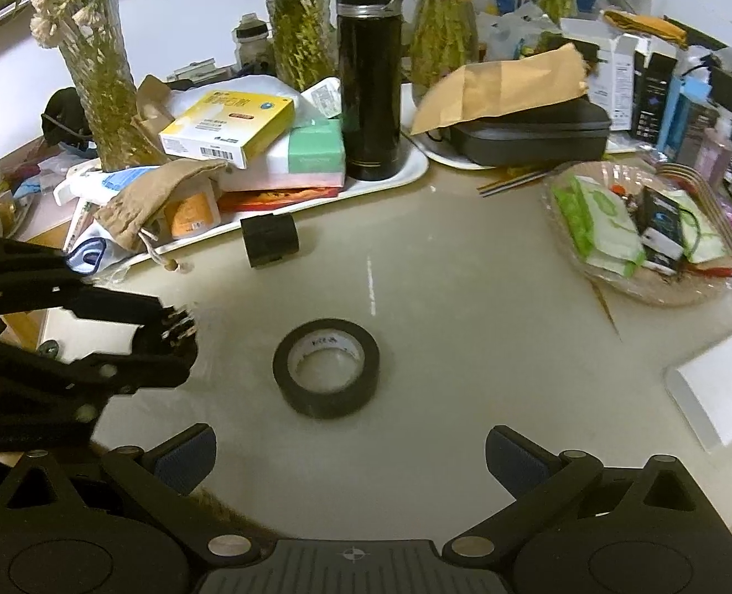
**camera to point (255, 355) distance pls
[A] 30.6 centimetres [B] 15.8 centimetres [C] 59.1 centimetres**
A

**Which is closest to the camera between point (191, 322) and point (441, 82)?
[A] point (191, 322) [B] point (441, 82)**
A

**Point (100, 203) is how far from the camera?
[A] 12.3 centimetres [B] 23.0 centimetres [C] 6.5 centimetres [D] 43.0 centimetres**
D

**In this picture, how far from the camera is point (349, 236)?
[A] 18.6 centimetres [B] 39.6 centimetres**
B

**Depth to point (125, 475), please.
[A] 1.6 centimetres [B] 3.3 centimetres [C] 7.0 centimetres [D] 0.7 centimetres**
C

